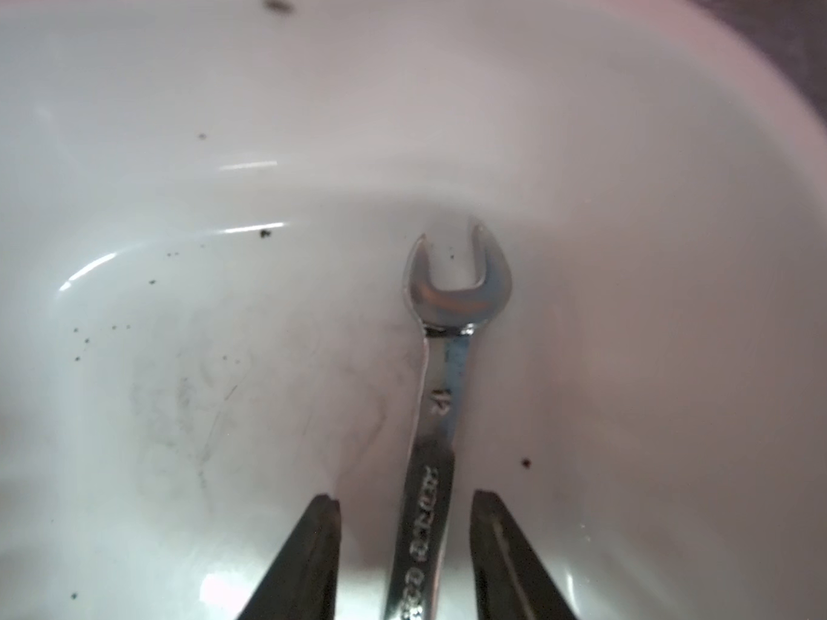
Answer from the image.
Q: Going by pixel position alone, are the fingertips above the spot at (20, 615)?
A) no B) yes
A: B
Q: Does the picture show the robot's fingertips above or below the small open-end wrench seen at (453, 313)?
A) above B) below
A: B
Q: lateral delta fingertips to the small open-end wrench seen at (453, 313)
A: right: 13 millimeters
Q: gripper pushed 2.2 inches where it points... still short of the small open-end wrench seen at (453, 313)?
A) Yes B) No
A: B
